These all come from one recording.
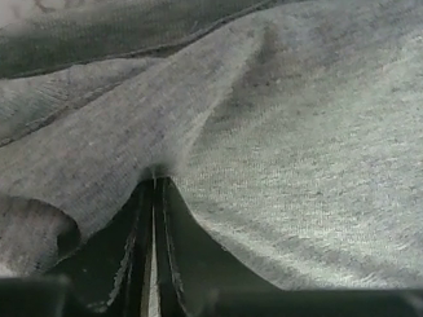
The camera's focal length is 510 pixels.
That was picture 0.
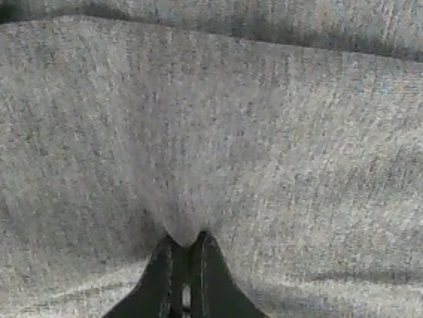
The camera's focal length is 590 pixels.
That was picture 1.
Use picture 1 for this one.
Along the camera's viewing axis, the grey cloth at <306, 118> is 12.4 centimetres out.
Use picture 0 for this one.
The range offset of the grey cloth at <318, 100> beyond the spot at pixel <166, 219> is 2.0 centimetres.
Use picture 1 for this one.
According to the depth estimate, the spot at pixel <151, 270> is 11.9 centimetres from the camera.
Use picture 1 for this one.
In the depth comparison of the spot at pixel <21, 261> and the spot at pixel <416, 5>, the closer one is the spot at pixel <416, 5>.
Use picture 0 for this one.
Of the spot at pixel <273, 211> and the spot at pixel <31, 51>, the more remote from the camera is the spot at pixel <273, 211>.
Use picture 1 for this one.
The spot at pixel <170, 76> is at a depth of 11.9 centimetres.
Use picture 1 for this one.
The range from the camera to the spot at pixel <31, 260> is 14.1 centimetres.
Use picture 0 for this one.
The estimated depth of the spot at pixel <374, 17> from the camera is 12.5 centimetres.
